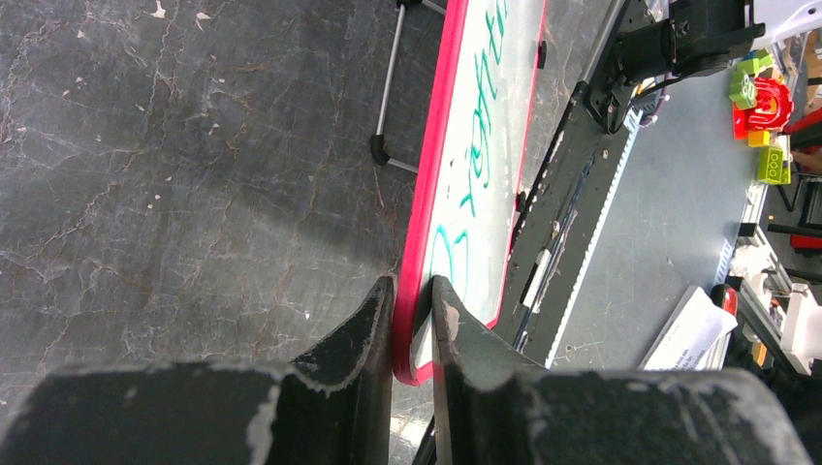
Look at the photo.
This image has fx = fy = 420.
Q1. Do you know how far the fingertips are from the whiteboard at (458, 241) (cm)? Roughly is fine.
A1. about 3 cm

